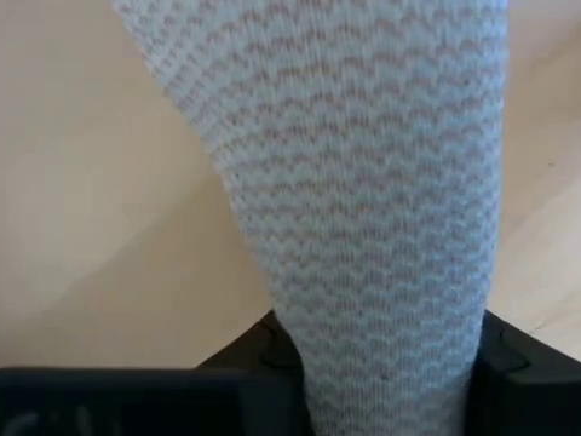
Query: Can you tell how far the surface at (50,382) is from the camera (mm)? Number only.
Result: 37
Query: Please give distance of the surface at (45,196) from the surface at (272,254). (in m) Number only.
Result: 0.105
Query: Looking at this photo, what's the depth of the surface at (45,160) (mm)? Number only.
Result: 131
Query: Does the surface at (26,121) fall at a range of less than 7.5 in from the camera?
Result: Yep.
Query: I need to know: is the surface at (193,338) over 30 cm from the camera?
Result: Nope.
